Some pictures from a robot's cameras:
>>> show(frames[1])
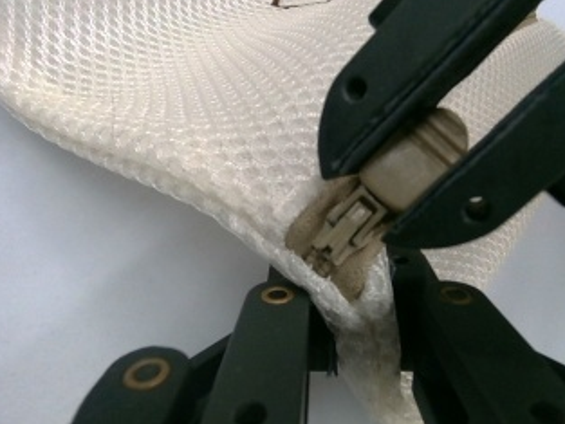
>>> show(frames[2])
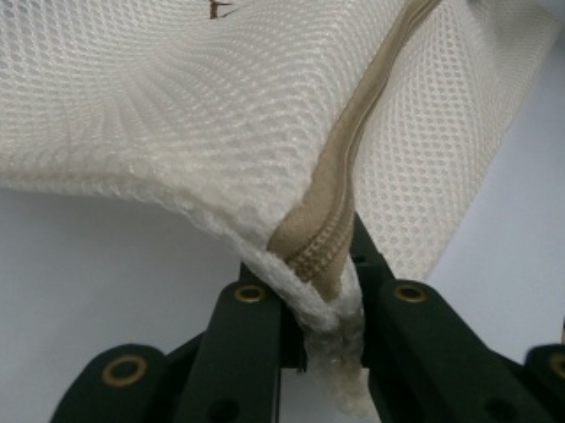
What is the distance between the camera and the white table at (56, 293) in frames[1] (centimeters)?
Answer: 9.1 cm
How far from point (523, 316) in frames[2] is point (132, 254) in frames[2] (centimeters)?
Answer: 13.4 cm
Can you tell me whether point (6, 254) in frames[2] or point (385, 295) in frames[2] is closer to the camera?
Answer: point (385, 295) in frames[2]
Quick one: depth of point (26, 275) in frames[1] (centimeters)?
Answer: 9.1 cm
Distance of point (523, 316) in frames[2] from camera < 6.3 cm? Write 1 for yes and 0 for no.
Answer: 0
